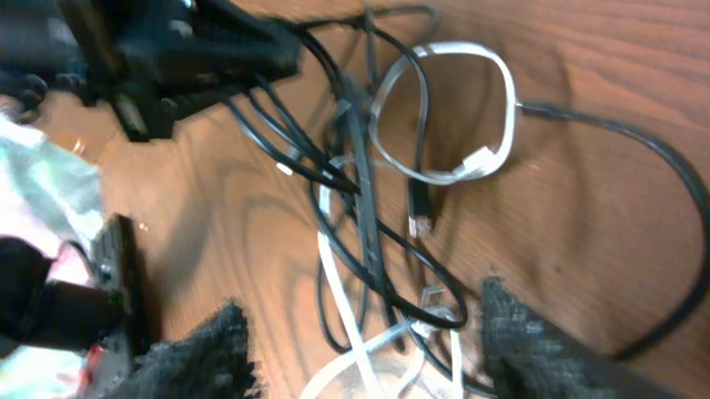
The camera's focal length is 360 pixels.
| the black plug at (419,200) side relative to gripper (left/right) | right |
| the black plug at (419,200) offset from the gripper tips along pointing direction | 0.14 m |
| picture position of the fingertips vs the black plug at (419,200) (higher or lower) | lower |
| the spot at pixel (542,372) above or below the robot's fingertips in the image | below |
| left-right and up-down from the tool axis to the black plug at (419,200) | right: 0.04 m; down: 0.03 m |
